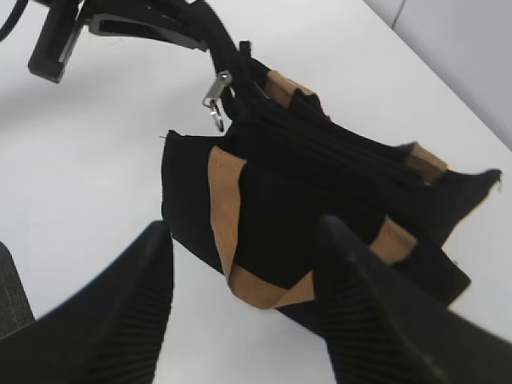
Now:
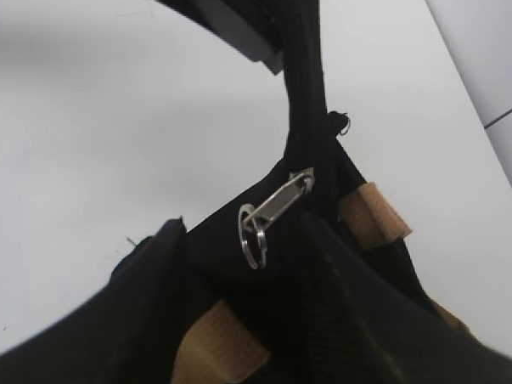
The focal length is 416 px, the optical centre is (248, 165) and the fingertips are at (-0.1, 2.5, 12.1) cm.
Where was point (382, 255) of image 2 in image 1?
[293, 106]
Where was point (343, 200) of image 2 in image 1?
[265, 86]
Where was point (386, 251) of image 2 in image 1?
[293, 102]
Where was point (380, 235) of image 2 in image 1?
[286, 95]
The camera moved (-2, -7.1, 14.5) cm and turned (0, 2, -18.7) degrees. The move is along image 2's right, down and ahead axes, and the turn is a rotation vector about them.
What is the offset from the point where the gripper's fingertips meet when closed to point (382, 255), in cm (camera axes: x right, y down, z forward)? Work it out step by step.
Match in image 1: (293, 106)
Lens distortion: small
Corrected for the turn = (293, 106) rotated by (0, -2, 18.7) degrees = (295, 121)
Parallax in y = 121 - 255 = -134 px
Pixels from centre = 121 - 165 = -44 px
Depth = (focal length * move down - pixels from centre * move ahead) / parallax = (416 * (-7.1) - (-44) * 14.5) / (-134) = (-2953.6 - (-638)) / (-134) = -2315.6 / (-134) = 17.3 cm
Right of the camera = (x - centre x) * depth / focal length = (382 - 248) * 17.3 / 416 = 5.6 cm
Down from the camera = (y - centre y) * depth / focal length = (255 - 165) * 17.3 / 416 = 3.7 cm
Offset = (right, down, depth) - fingertips = (5.6, 3.7, 17.3) - (-0.1, 2.5, 12.1) = (5.7, 1.2, 5.2) cm
Would closing now pinch that exact spot? no
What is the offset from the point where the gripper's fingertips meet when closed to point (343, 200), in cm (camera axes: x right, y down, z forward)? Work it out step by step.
Match in image 1: (265, 86)
Lens distortion: small
Corrected for the turn = (265, 86) rotated by (0, -2, 18.7) degrees = (275, 93)
Parallax in y = 93 - 200 = -107 px
Pixels from centre = 93 - 165 = -72 px
Depth = (focal length * move down - pixels from centre * move ahead) / parallax = (416 * (-7.1) - (-72) * 14.5) / (-107) = (-2953.6 - (-1044)) / (-107) = -1909.6 / (-107) = 17.8 cm
Right of the camera = (x - centre x) * depth / focal length = (343 - 248) * 17.8 / 416 = 4.1 cm
Down from the camera = (y - centre y) * depth / focal length = (200 - 165) * 17.8 / 416 = 1.5 cm
Offset = (right, down, depth) - fingertips = (4.1, 1.5, 17.8) - (-0.1, 2.5, 12.1) = (4.2, -1.0, 5.7) cm
Would closing now pinch that exact spot? no
